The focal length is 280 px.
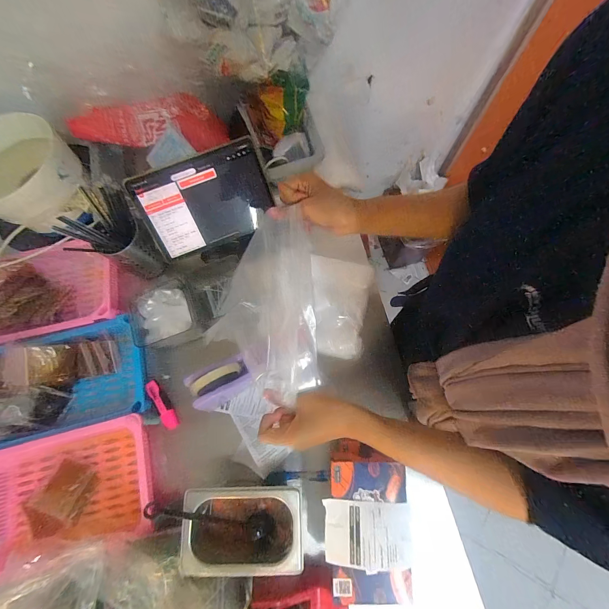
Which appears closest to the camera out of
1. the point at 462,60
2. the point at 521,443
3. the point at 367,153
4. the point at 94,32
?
the point at 521,443

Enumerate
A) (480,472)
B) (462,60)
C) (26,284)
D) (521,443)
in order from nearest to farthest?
(521,443) < (480,472) < (26,284) < (462,60)

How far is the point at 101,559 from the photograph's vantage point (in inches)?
14.62

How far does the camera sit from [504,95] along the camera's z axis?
75.3cm

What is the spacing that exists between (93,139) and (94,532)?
2.499ft

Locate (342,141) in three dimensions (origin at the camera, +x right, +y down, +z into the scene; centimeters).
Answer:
(12.1, -52.3, 89.9)

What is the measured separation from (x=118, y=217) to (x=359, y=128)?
2.404ft

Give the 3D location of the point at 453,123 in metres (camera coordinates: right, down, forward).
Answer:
(0.486, -0.592, 0.913)

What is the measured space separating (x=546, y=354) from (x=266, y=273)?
45.4 centimetres

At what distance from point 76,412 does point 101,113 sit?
2.021 feet

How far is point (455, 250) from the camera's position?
373 millimetres

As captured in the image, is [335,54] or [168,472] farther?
[335,54]

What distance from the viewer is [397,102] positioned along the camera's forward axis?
81.5cm

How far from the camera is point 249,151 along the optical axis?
52.8cm

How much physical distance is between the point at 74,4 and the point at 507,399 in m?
0.768

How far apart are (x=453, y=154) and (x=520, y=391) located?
1049 millimetres

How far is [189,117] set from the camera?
0.551m

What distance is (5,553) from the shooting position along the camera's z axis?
0.443 m

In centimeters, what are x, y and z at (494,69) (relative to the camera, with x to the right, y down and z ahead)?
(52.3, -64.6, 76.9)

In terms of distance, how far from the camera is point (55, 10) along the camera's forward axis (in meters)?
0.432

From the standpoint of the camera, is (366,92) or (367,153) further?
(367,153)

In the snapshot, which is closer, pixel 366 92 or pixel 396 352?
pixel 396 352

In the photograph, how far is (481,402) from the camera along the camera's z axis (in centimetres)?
24.4
